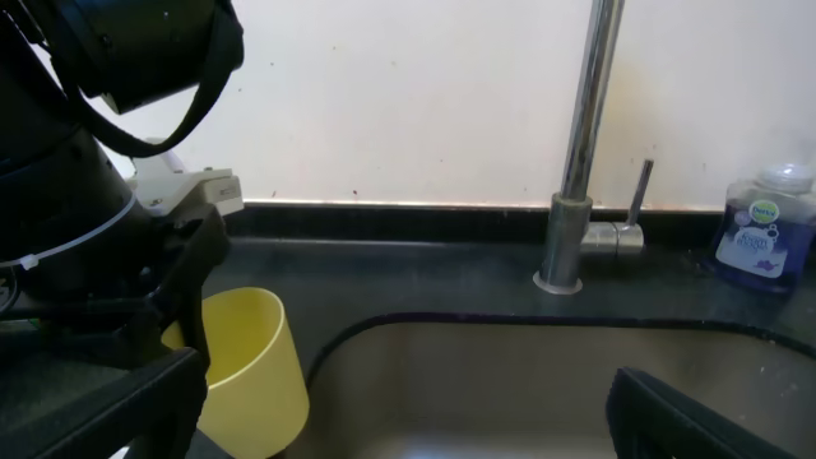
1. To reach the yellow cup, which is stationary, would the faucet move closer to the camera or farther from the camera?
Closer
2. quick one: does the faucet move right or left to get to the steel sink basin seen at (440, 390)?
Left
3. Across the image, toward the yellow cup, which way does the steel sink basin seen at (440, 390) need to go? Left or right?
Left
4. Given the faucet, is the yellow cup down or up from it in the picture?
Down
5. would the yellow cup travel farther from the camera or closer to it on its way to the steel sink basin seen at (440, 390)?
Farther
